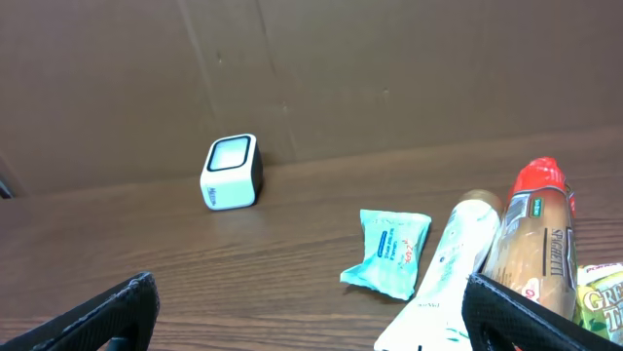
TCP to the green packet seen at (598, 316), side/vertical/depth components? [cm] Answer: Right by 20.0 centimeters, down by 10.8 centimeters and forward by 8.7 centimeters
